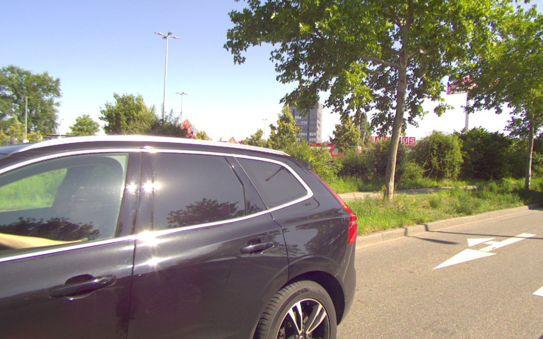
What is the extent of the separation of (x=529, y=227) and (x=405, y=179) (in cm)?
1632

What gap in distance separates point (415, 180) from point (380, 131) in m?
14.1

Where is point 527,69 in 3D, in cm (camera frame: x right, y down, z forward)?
(1357, -511, 1942)

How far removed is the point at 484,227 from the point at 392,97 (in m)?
5.86

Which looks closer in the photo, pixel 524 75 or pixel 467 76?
pixel 524 75

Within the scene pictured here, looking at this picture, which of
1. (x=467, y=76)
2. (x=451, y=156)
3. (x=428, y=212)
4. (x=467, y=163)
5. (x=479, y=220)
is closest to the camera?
(x=428, y=212)

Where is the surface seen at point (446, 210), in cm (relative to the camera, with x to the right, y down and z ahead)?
(523, 117, 1089)

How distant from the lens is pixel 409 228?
8.20 m

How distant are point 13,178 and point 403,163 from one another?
27.7 meters

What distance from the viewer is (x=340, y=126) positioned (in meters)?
34.3

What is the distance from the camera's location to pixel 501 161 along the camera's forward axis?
33853mm

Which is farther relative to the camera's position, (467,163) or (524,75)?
(467,163)

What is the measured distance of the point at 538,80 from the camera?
18.8 metres

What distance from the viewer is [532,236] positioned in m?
8.11

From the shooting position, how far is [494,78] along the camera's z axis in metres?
18.9

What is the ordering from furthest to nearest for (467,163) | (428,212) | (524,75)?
(467,163) → (524,75) → (428,212)

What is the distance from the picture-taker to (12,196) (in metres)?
1.49

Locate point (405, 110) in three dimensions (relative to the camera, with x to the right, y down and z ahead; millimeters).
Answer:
(4080, -1730, 11050)

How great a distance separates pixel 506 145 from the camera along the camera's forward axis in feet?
116

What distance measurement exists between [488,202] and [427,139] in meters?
16.1

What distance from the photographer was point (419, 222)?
29.0 feet

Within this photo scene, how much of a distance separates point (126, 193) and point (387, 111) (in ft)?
42.6

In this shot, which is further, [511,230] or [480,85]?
[480,85]
